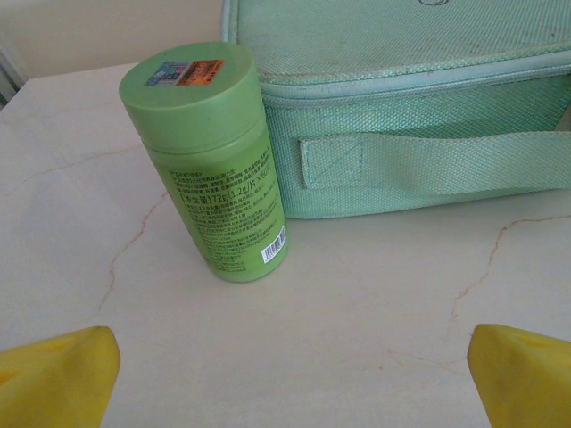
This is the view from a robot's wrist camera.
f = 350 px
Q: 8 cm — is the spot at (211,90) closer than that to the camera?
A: No
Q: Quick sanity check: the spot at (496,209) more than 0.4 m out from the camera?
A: No
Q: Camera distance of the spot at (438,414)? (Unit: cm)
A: 13.7
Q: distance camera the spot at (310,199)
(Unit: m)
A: 0.191
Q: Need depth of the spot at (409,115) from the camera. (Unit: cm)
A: 15.1
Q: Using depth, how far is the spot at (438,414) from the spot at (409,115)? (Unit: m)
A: 0.123
